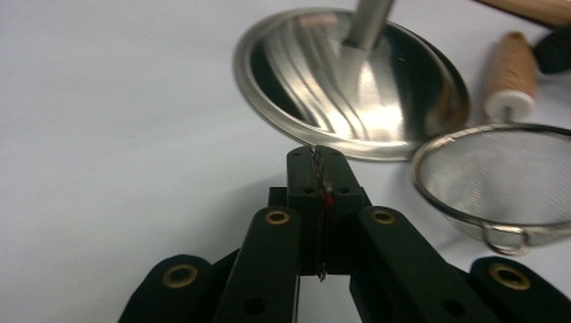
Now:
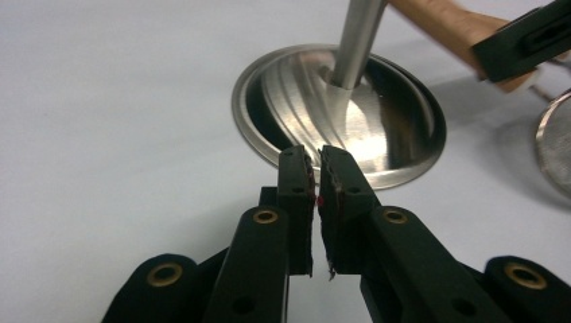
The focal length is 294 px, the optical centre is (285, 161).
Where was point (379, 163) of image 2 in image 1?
[393, 133]
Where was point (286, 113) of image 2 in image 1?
[293, 79]
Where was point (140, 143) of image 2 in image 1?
[131, 104]
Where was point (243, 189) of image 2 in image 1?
[247, 157]
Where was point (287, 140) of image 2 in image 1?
[295, 106]
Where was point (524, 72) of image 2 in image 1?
moved
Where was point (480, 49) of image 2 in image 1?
moved
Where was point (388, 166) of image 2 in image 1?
[403, 136]
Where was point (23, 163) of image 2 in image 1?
out of view
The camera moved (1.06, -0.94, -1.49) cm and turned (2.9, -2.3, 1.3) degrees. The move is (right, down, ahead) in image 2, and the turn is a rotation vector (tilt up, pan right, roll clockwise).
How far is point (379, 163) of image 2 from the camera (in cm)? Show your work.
In image 1: (393, 133)
Lens distortion: small
Without the rotation = (393, 133) rotated by (-2.9, 2.3, -1.3) degrees = (406, 145)
Disparity in x = 406 − 379 = 27 px
Pixels from centre = 406 − 285 = 121 px
Depth = (focal length × move right − pixels from centre × move ahead) / disparity = (294 × 1.06 − 121 × (-1.49)) / 27 = (311.64 − (-180.29)) / 27 = 491.93 / 27 = 18.2 cm
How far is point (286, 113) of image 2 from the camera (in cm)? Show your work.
In image 1: (293, 79)
Lens distortion: small
Without the rotation = (293, 79) rotated by (-2.9, 2.3, -1.3) degrees = (303, 94)
Disparity in y = 94 − 113 = -19 px
Pixels from centre = 94 − 161 = -67 px
Depth = (focal length × move down − pixels from centre × move ahead) / disparity = (294 × (-0.94) − (-67) × (-1.49)) / (-19) = (-276.36 − 99.83) / (-19) = -376.19 / (-19) = 19.8 cm
